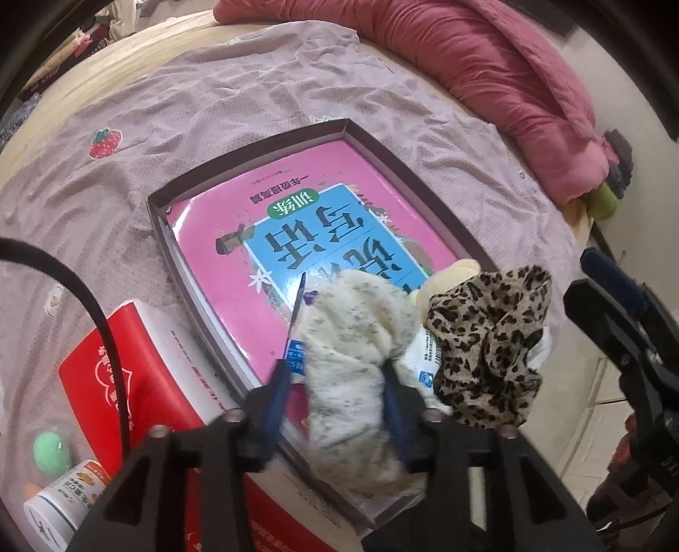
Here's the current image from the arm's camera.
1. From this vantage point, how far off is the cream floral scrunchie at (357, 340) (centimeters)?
10.2 centimeters.
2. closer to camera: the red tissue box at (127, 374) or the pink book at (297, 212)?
The red tissue box.
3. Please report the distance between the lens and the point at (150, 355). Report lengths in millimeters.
90 millimeters.
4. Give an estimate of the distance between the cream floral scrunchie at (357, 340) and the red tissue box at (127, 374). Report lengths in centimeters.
10.2 centimeters.
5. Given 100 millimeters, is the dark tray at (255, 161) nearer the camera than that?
No.
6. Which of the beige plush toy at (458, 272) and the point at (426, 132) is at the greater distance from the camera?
The point at (426, 132).
